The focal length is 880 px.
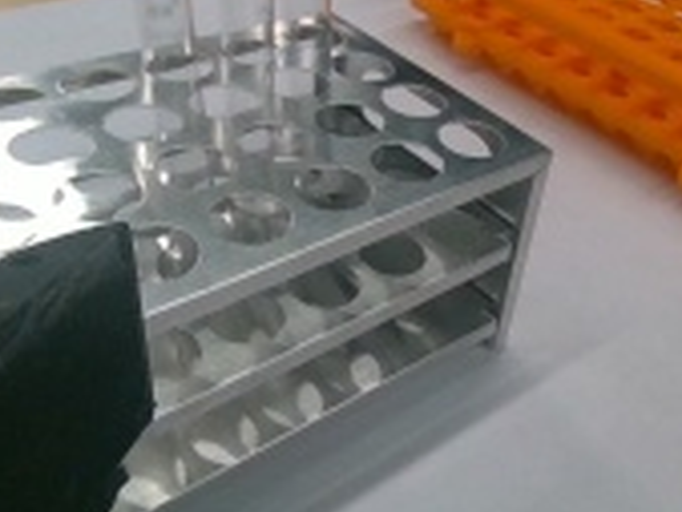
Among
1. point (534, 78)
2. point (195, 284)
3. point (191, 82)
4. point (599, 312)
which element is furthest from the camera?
point (534, 78)

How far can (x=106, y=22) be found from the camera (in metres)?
0.434

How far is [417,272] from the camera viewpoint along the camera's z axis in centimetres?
23.8

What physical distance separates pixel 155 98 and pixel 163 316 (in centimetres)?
8.1

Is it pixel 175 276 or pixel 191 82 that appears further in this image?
pixel 191 82

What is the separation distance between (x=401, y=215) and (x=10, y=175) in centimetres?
8.8

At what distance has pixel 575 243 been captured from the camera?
1.075 feet

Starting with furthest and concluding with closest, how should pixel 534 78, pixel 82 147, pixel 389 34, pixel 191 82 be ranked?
pixel 389 34, pixel 534 78, pixel 191 82, pixel 82 147

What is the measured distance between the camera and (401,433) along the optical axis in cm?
25.2

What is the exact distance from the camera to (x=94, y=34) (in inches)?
16.65

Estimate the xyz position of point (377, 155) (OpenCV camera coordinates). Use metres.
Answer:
(0.010, -0.026, 0.231)

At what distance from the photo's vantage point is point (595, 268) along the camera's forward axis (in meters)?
0.317

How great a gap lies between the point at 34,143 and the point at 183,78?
0.048 metres

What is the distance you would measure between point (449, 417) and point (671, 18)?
9.21 inches

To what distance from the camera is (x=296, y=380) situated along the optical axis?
9.12 inches

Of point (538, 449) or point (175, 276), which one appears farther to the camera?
point (538, 449)

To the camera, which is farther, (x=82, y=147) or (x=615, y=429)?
(x=615, y=429)

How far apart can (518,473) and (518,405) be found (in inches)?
1.00

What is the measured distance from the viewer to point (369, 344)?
242mm

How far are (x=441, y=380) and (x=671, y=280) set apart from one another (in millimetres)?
107

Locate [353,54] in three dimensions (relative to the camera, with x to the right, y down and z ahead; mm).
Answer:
(4, -62, 271)

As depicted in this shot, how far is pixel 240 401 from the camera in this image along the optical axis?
22.4cm

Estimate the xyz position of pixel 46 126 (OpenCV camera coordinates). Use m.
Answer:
(-0.070, -0.031, 0.225)
